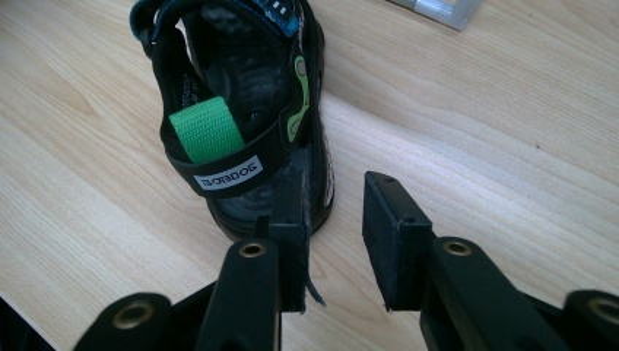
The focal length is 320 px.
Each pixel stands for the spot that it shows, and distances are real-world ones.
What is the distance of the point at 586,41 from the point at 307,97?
188 millimetres

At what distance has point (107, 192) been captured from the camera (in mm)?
206

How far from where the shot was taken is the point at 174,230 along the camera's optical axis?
0.637 ft

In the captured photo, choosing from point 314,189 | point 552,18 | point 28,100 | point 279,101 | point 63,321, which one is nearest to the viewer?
point 279,101

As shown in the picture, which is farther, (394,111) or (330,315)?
(394,111)

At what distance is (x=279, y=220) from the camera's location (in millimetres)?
77

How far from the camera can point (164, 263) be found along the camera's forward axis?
189 millimetres

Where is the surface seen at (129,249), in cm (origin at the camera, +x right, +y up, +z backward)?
(-11.0, -4.5, -19.4)

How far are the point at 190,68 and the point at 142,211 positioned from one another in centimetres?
9.7

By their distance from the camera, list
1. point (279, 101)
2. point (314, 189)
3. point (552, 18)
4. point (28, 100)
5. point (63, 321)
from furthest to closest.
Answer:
point (28, 100)
point (552, 18)
point (63, 321)
point (314, 189)
point (279, 101)

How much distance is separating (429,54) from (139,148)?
204 millimetres

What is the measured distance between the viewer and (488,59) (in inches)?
8.09

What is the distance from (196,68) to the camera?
0.20 meters

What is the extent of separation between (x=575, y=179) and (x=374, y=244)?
0.16 m

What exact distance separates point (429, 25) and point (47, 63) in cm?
28.5

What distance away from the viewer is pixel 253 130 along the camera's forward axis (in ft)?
0.38

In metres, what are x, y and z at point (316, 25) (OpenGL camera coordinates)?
(0.005, 0.096, -0.204)

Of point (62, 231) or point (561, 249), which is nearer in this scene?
point (561, 249)

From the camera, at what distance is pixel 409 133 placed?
19.7cm

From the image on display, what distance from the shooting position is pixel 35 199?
0.21m

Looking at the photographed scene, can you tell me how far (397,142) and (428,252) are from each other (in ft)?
0.43

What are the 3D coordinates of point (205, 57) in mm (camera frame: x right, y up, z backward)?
(-65, 73, -197)

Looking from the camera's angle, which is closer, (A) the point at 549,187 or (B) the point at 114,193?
(A) the point at 549,187
